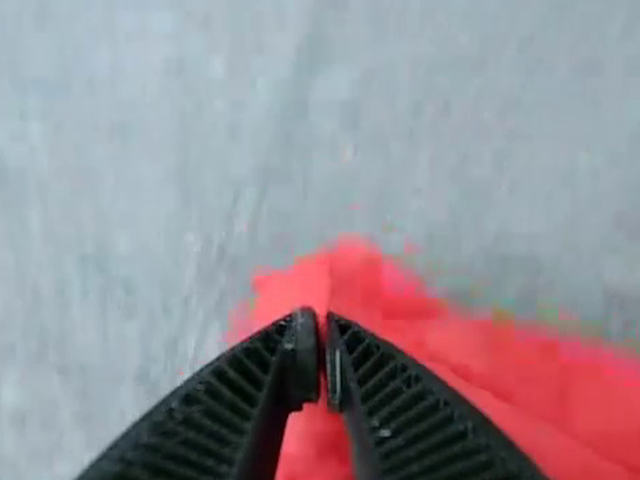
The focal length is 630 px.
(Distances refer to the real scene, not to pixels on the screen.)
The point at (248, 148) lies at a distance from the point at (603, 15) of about 233 millimetres.
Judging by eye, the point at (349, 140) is 346 millimetres from the camera.
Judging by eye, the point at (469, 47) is 367 millimetres from the camera.
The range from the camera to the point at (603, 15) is 376 millimetres.
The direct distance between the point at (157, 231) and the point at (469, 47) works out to 208 millimetres.
